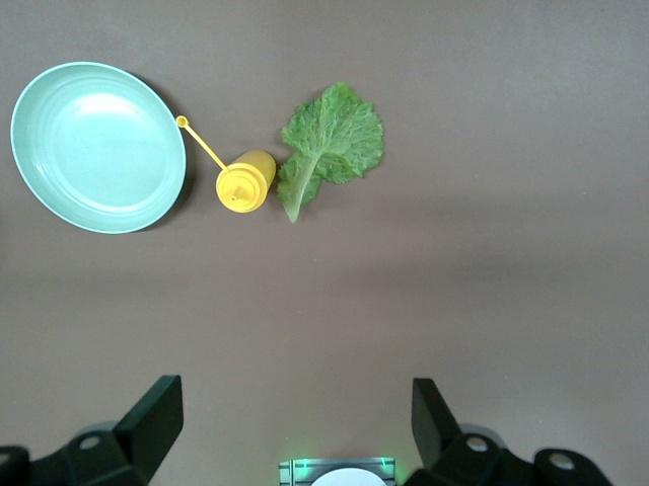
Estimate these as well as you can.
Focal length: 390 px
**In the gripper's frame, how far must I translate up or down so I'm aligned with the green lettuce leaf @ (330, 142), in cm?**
14.7 centimeters up.

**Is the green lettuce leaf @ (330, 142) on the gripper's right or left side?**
Right.

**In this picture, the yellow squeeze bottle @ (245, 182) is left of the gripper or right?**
Left.

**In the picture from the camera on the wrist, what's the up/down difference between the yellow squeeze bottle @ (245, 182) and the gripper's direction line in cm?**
9.3 centimeters up.

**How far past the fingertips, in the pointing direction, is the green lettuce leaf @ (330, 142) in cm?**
32.9 centimeters.

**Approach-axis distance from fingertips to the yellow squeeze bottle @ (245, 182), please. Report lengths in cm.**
20.5 centimeters.

